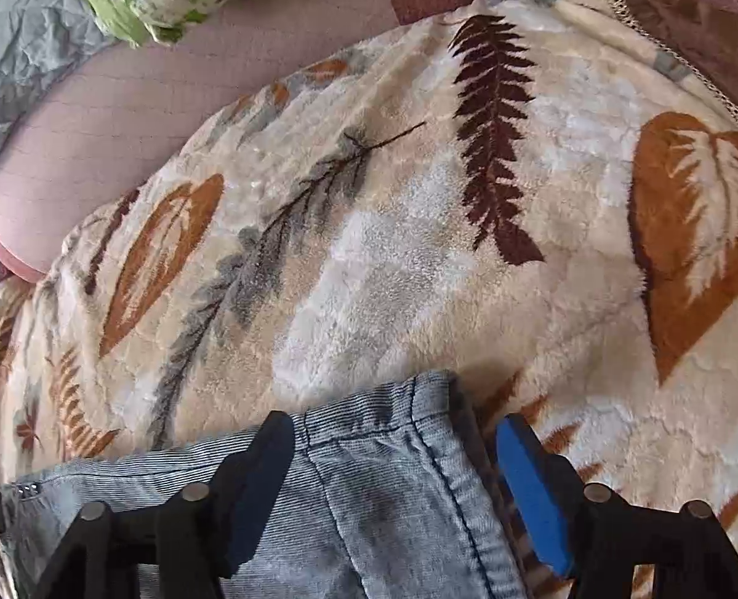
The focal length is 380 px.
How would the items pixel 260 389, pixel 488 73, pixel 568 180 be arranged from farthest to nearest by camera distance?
pixel 488 73 > pixel 260 389 > pixel 568 180

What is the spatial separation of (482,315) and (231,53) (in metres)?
0.316

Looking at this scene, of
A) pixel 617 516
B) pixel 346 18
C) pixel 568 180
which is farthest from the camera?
pixel 346 18

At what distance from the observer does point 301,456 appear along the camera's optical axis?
151 mm

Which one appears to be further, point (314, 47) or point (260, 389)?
point (314, 47)

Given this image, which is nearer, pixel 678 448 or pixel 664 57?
pixel 678 448

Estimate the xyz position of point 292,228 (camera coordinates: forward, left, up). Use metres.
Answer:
(0.208, 0.043, 0.040)

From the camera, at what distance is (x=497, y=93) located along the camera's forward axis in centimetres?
19.5

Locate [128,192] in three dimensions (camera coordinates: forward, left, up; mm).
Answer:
(363, 280, 126)

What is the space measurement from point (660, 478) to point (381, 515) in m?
0.116

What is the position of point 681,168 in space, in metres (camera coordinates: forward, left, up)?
(0.136, -0.158, 0.071)

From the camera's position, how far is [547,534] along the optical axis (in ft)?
0.211

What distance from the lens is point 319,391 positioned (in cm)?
16.9

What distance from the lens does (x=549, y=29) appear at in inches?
7.95

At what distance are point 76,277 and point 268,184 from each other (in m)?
0.273

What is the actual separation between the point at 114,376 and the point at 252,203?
17.0cm

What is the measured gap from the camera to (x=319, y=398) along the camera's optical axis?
0.551ft

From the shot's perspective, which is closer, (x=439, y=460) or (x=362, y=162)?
(x=439, y=460)

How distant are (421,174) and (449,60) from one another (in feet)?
0.353

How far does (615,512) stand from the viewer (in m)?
0.057

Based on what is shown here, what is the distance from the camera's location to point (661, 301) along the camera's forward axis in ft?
0.414

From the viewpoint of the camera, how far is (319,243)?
198 millimetres

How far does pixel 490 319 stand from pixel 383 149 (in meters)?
0.118
